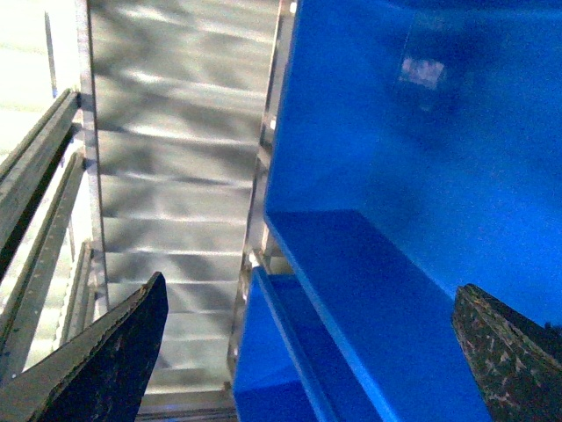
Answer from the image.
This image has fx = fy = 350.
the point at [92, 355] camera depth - 6.7 centimeters
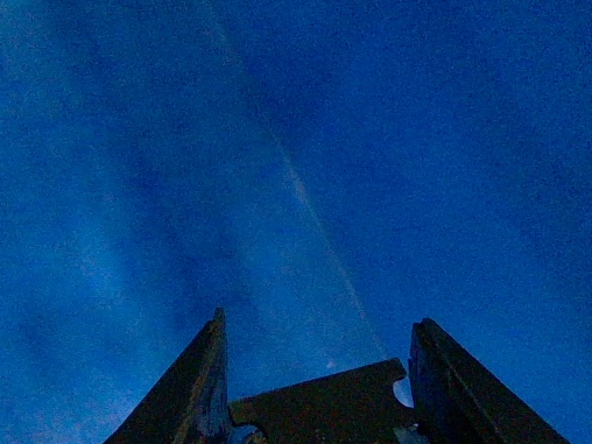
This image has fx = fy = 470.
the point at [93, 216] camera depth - 22.6 centimeters
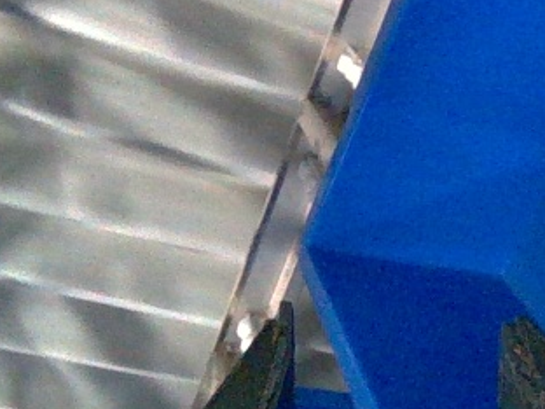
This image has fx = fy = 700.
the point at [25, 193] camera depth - 111.9 centimeters
